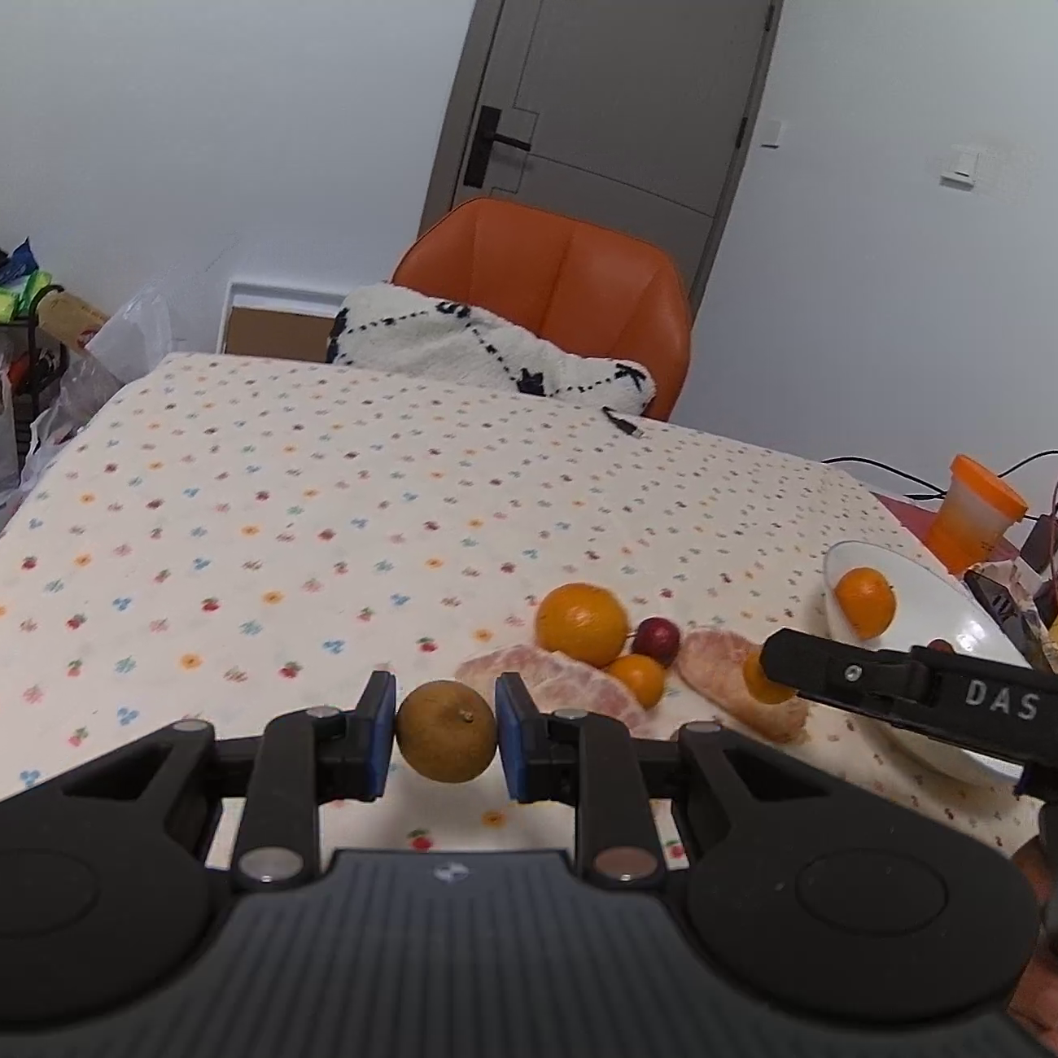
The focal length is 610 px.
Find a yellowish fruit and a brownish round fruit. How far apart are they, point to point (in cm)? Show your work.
Yellowish fruit: at (579, 618), depth ~ 23.1 cm
Brownish round fruit: at (443, 718), depth ~ 13.2 cm
Offset across the image ~ 5.2 cm
Depth offset = 23.1 - 13.2 = 9.9 cm
Distance = sqrt(offset across the image**2 + depth offset**2) = sqrt(5.2**2 + 9.9**2) = 11.2 cm
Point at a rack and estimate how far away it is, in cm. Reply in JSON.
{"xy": [37, 387], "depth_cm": 135.8}
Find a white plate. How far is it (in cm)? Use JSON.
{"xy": [936, 608], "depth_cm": 32.5}
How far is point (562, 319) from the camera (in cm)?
92.3
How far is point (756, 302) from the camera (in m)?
1.41
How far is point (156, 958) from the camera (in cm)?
4.1
